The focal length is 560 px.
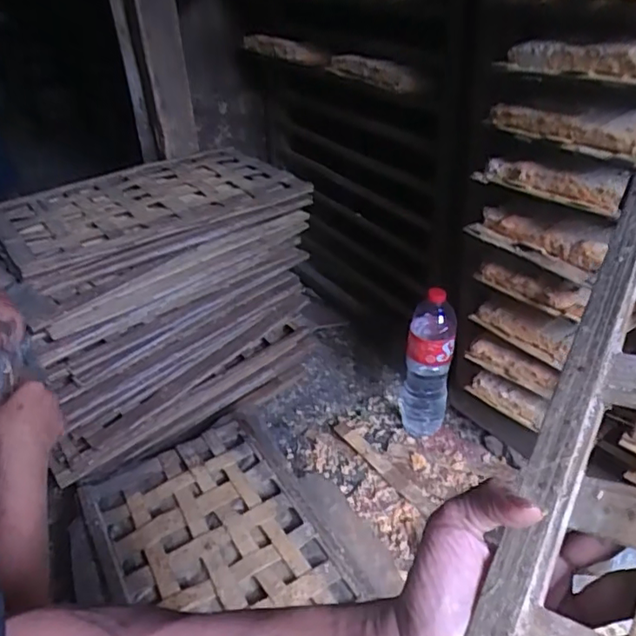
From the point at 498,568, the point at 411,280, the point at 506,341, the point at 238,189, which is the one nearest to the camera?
the point at 498,568

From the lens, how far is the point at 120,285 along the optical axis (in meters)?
1.00

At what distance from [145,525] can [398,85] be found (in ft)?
2.80

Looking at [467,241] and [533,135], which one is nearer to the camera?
[533,135]

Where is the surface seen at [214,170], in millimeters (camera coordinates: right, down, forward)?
(-240, -341, 1297)

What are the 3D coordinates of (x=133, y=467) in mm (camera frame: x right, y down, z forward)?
(-338, 273, 1025)

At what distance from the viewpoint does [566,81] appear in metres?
0.66

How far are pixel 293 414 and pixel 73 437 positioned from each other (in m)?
0.43

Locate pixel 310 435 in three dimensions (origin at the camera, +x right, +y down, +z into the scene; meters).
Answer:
(-0.015, 0.241, 1.146)

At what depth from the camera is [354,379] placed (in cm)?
127.3

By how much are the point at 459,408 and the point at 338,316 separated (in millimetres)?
421

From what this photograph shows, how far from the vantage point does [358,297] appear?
5.146 ft

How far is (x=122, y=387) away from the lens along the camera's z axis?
1.04 metres

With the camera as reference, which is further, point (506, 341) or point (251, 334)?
point (251, 334)

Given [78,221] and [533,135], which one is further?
[78,221]

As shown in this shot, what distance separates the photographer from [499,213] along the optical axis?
2.767ft

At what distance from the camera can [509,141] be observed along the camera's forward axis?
753mm

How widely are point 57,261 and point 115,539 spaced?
466 mm

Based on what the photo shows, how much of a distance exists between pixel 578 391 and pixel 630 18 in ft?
1.56

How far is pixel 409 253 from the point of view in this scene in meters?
1.33

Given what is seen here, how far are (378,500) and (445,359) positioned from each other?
28.1cm

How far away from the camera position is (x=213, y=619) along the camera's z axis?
301mm

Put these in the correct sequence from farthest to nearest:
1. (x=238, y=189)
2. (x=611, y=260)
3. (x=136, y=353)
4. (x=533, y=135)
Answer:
(x=238, y=189)
(x=136, y=353)
(x=533, y=135)
(x=611, y=260)
